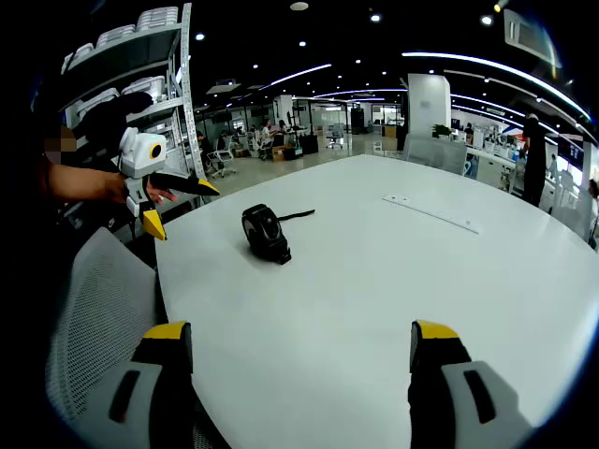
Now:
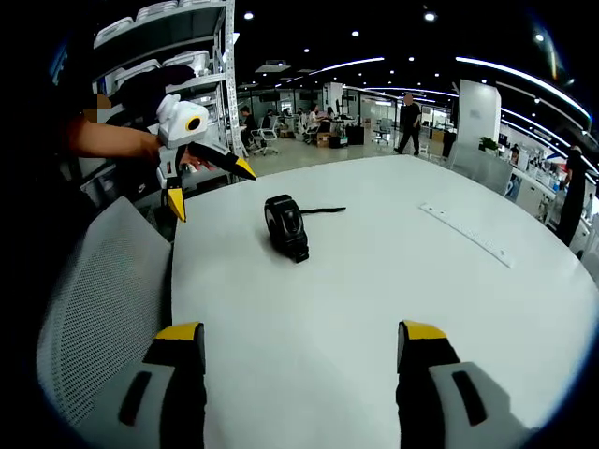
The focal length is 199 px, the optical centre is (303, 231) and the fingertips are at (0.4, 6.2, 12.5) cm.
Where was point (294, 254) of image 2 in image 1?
[277, 257]
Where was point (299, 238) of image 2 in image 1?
[280, 241]
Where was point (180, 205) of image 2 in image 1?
[158, 224]
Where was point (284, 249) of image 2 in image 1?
[265, 255]
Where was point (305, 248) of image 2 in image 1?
[286, 250]
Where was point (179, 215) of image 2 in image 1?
[158, 234]
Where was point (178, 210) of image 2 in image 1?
[157, 230]
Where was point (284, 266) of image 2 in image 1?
[268, 270]
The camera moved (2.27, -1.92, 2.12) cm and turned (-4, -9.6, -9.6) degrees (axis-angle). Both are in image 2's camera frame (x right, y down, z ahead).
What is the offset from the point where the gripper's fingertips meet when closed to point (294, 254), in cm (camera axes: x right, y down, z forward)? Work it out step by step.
In image 1: (277, 257)
Lens distortion: small
Corrected for the turn = (277, 257) rotated by (4, 9.6, 9.6) degrees = (308, 241)
Shift in x = 308 − 294 = 14 px
Pixels from centre = 308 − 303 = 5 px
Depth = (focal length × move right − pixels from centre × move ahead) / shift = (199 × 2.27 − 5 × 2.12) / 14 = (451.73 − 10.6) / 14 = 441.13 / 14 = 31.5 cm
Right of the camera ≈ -1.4 cm
Down from the camera ≈ 3.8 cm
Offset = (right, down, depth) − fingertips = (-1.4, 3.8, 31.5) − (0.4, 6.2, 12.5) = (-1.8, -2.4, 19.0) cm
Between the fingers? no
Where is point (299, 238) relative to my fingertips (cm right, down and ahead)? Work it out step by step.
In image 1: (280, 241)
Lens distortion: small
Corrected for the turn = (280, 241) rotated by (4, 9.6, 9.6) degrees = (313, 226)
Shift in x = 313 − 299 = 14 px
Pixels from centre = 313 − 303 = 10 px
Depth = (focal length × move right − pixels from centre × move ahead) / shift = (199 × 2.27 − 10 × 2.12) / 14 = (451.73 − 21.2) / 14 = 430.53 / 14 = 30.8 cm
Right of the camera = (x − centre x) × depth / focal length = (299 − 303) × 30.8 / 199 = -0.6 cm
Down from the camera = (y − centre y) × depth / focal length = (238 − 231) × 30.8 / 199 = 1.1 cm
Offset = (right, down, depth) − fingertips = (-0.6, 1.1, 30.8) − (0.4, 6.2, 12.5) = (-1.0, -5.1, 18.3) cm
Between the fingers? no
